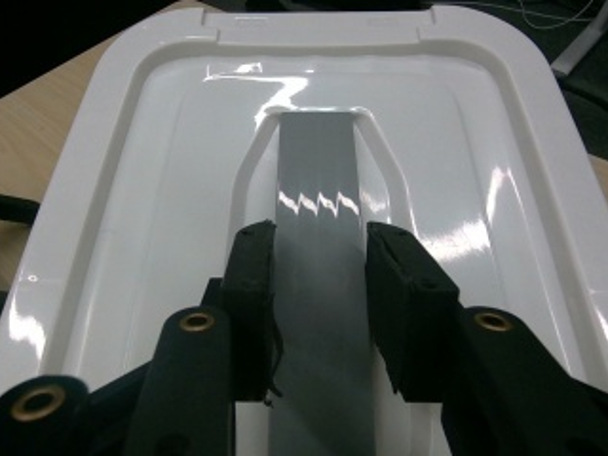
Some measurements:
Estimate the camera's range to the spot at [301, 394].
0.083 meters
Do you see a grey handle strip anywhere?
Yes
